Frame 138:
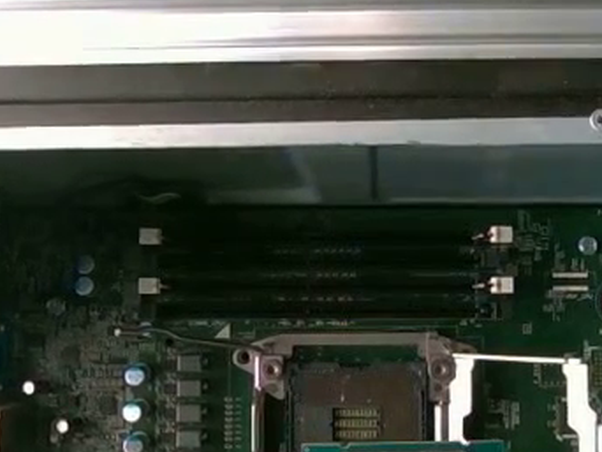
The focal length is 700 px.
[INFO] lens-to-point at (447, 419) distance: 27.8cm.
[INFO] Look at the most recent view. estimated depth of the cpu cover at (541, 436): 27.9cm.
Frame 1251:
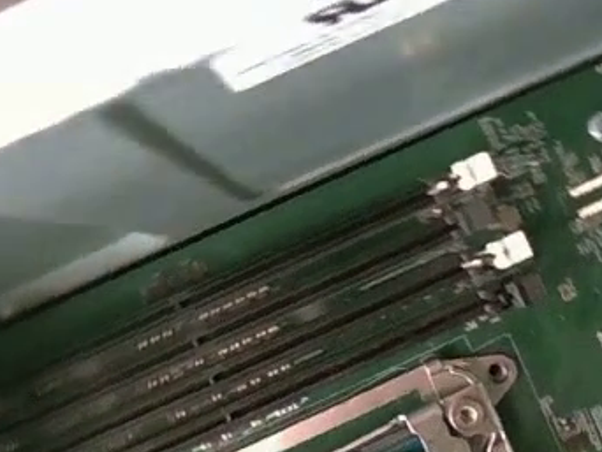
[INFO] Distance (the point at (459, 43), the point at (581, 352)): 10.3cm.
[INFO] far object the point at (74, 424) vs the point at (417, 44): The point at (74, 424).
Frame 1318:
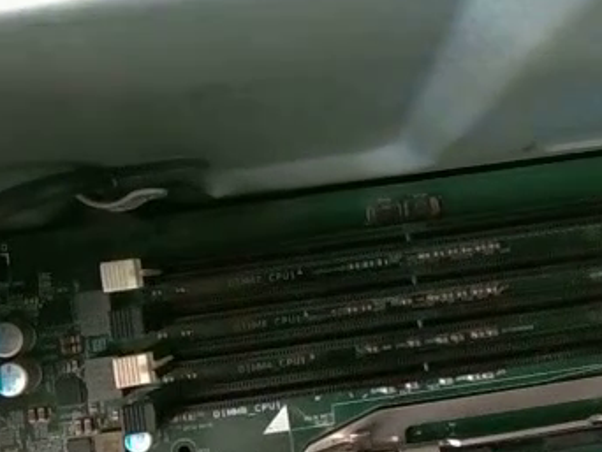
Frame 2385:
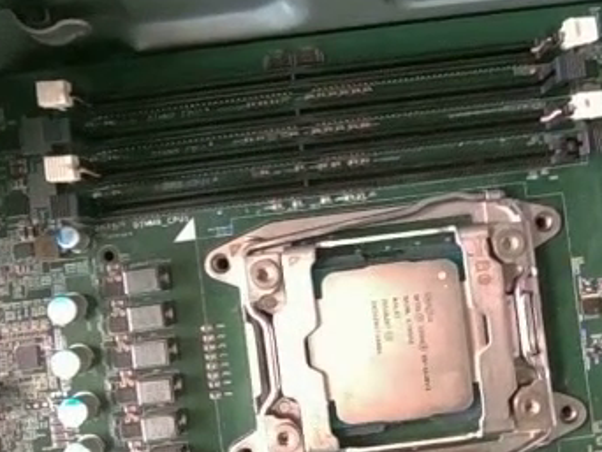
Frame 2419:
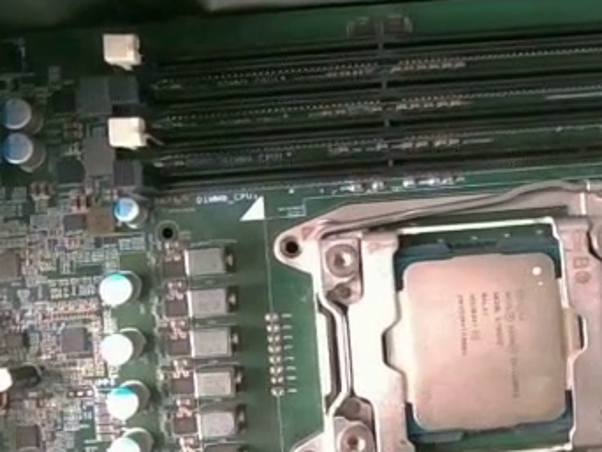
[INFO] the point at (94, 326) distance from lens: 18.6cm.
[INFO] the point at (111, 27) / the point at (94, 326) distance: 8.0cm.
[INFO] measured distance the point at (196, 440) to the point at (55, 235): 6.5cm.
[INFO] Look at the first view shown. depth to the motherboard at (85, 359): 30.4cm.
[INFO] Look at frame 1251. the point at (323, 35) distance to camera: 7.7cm.
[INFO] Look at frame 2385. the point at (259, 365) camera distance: 19.6cm.
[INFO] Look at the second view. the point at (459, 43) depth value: 10.7cm.
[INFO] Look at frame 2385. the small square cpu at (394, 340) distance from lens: 19.0cm.
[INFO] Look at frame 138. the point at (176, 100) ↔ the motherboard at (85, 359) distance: 18.2cm.
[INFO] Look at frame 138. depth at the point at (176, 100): 15.6cm.
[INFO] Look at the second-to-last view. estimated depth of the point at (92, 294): 20.6cm.
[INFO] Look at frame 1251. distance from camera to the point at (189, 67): 7.1cm.
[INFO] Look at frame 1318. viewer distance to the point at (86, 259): 17.0cm.
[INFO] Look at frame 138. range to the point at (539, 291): 28.7cm.
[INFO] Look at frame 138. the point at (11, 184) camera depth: 26.7cm.
